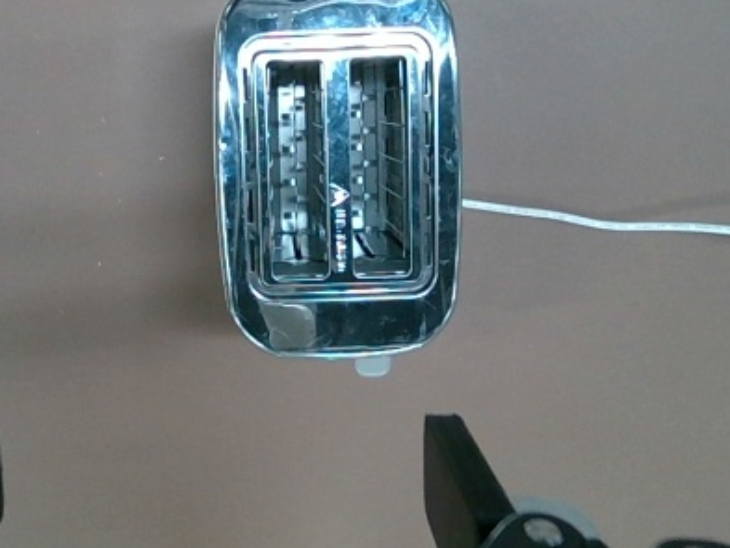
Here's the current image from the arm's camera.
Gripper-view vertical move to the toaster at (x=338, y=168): up
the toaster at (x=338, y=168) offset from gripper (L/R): right by 0.06m
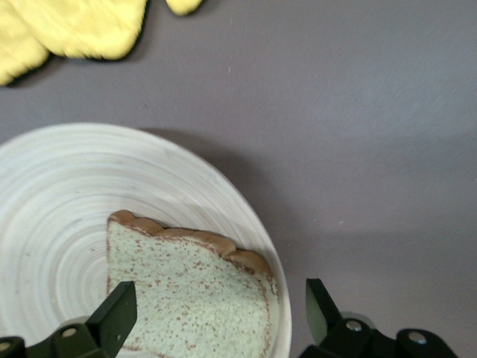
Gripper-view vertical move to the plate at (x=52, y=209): up
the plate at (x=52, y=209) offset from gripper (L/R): left by 0.14m
